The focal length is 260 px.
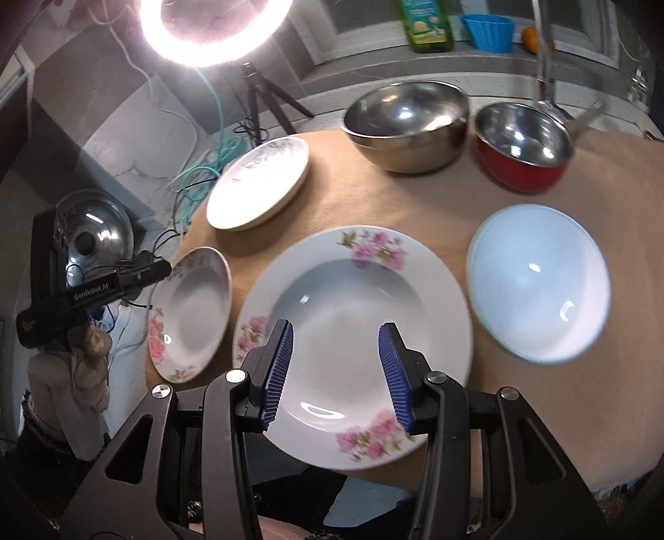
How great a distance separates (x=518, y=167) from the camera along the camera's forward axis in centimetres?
16.3

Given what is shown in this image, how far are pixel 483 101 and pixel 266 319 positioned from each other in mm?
496

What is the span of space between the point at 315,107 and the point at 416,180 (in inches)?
14.19

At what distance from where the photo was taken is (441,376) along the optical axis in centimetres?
7.4

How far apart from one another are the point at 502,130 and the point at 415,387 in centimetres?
27.4

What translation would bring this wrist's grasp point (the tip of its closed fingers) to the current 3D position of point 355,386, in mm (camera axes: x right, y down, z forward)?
(16, 61, 56)

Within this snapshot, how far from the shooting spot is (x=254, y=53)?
374 millimetres

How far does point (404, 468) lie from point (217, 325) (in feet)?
0.803

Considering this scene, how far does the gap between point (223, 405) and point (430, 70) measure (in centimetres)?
52.9

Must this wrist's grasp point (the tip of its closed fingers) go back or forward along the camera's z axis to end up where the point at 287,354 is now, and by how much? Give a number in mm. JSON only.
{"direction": "back", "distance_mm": 25}

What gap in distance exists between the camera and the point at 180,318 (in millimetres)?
306

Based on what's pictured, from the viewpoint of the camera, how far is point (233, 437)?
0.050m

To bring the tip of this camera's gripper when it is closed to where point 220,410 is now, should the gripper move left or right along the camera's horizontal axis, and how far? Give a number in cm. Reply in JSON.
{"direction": "left", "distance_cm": 3.3}

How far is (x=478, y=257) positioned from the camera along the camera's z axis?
0.471ft

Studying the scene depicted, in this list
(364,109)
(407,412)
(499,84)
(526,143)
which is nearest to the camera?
(407,412)

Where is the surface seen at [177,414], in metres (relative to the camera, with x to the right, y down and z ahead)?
(-0.050, 0.048, 0.060)

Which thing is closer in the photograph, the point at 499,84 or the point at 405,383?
the point at 405,383

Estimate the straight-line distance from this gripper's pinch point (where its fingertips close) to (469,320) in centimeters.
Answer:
9.5

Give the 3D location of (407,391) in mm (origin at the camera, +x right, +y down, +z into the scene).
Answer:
(24, 40, 71)

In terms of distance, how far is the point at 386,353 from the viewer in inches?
4.14

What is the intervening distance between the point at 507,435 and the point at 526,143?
0.284 m

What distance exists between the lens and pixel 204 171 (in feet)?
1.994

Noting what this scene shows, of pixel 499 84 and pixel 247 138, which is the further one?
pixel 247 138

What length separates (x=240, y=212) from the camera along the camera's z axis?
359 millimetres

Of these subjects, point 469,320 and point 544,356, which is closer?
point 544,356

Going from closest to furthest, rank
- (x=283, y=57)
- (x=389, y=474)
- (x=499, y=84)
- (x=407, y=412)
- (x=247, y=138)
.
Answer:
(x=407, y=412), (x=389, y=474), (x=499, y=84), (x=283, y=57), (x=247, y=138)

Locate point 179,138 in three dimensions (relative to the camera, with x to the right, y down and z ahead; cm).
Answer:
(-42.3, -34.4, 55.0)
